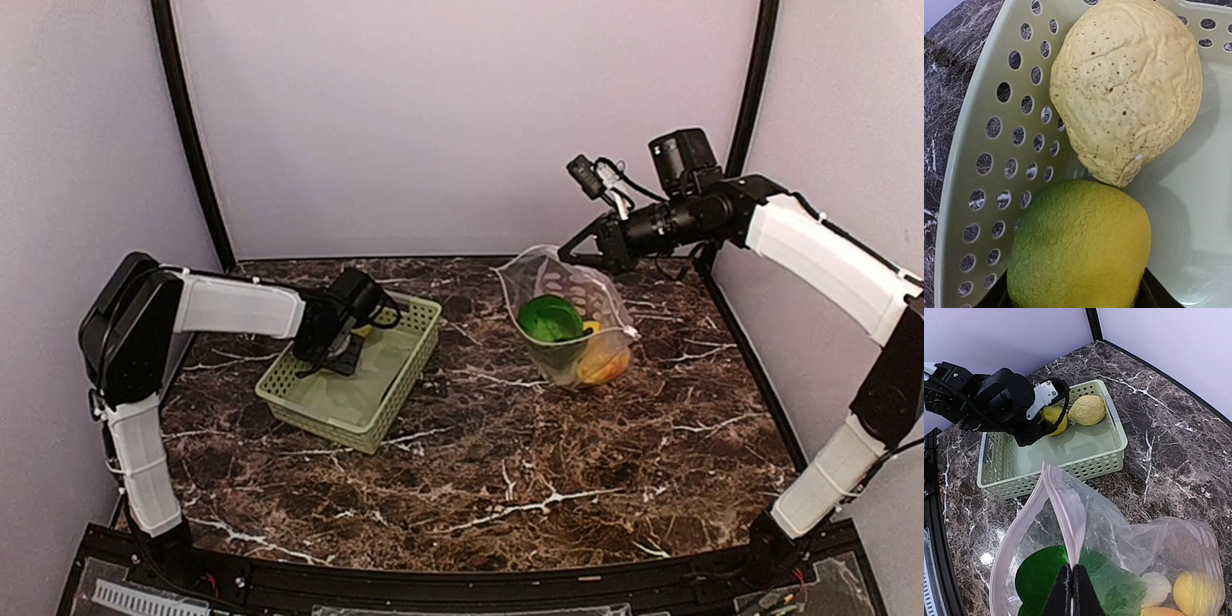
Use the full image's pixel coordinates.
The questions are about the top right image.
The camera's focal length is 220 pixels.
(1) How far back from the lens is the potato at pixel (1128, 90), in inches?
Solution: Somewhere near 2.7 in.
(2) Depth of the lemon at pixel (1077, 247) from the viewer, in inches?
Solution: Close to 2.6 in.
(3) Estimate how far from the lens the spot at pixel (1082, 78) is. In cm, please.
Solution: It's roughly 7.1 cm from the lens.
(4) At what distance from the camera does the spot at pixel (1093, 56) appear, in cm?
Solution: The spot at pixel (1093, 56) sits about 6.8 cm away.
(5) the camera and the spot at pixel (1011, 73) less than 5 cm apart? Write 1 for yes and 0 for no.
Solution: 0
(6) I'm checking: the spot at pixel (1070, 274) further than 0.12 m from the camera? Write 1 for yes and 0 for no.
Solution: 0
